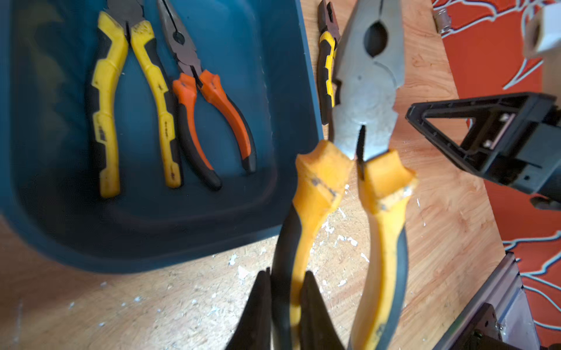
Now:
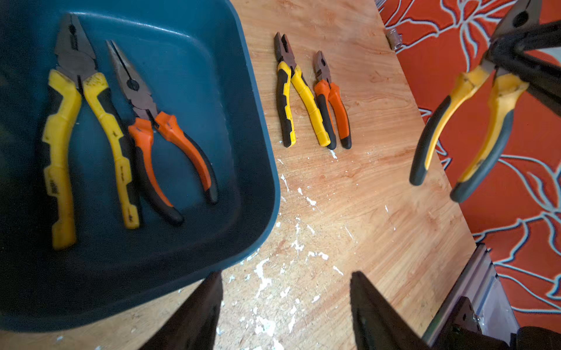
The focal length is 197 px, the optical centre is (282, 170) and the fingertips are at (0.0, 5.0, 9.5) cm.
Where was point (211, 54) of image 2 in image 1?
[255, 15]
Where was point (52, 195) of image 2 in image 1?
[100, 142]
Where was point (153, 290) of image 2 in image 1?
[189, 251]
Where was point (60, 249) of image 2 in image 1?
[107, 197]
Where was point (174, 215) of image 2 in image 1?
[213, 178]
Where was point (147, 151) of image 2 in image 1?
[190, 109]
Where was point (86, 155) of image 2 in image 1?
[130, 108]
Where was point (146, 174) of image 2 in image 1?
[189, 133]
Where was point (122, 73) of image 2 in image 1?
[168, 24]
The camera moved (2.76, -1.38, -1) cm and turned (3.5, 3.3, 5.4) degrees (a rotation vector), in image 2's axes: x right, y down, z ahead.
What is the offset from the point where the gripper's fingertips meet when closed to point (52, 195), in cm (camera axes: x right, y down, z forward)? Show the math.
Match in image 1: (100, 142)
Lens distortion: small
Without the rotation = (100, 142) rotated by (-3.5, -3.3, -5.4) degrees = (77, 172)
Parallax in x = 77 - 52 = 25 px
Pixels from centre = 77 - 282 = -205 px
Depth = (focal length * move right - pixels from centre * move ahead) / parallax = (197 * 2.76 - (-205) * (-1)) / 25 = (543.72 - 205) / 25 = 338.72 / 25 = 13.5 cm
Right of the camera = (x - centre x) * depth / focal length = (52 - 282) * 13.5 / 197 = -15.8 cm
Down from the camera = (y - centre y) * depth / focal length = (195 - 170) * 13.5 / 197 = 1.7 cm
From the fingertips = (right, down, depth) - fingertips = (-15.8, 1.7, 13.5) - (0.0, 5.0, 9.5) = (-15.8, -3.3, 4.0) cm
Is that point where the fingertips would close? no
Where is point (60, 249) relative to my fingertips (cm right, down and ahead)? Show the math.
Match in image 1: (107, 197)
Lens distortion: small
Without the rotation = (107, 197) rotated by (-3.5, -3.3, -5.4) degrees = (87, 229)
Parallax in x = 87 - 60 = 27 px
Pixels from centre = 87 - 282 = -195 px
Depth = (focal length * move right - pixels from centre * move ahead) / parallax = (197 * 2.76 - (-195) * (-1)) / 27 = (543.72 - 195) / 27 = 348.72 / 27 = 12.9 cm
Right of the camera ~ -14.7 cm
Down from the camera ~ 4.9 cm
From the fingertips = (right, down, depth) - fingertips = (-14.7, 4.9, 12.9) - (0.0, 5.0, 9.5) = (-14.7, -0.1, 3.4) cm
Is that point where the fingertips would close? no
